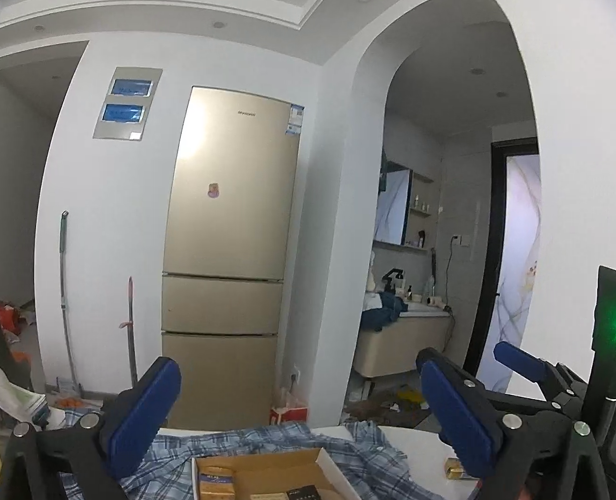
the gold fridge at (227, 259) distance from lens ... 1.2 metres
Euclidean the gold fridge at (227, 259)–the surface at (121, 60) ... 1.5 metres
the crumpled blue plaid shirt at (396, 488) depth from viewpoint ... 0.3 metres
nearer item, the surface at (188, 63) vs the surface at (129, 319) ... The surface at (129, 319)
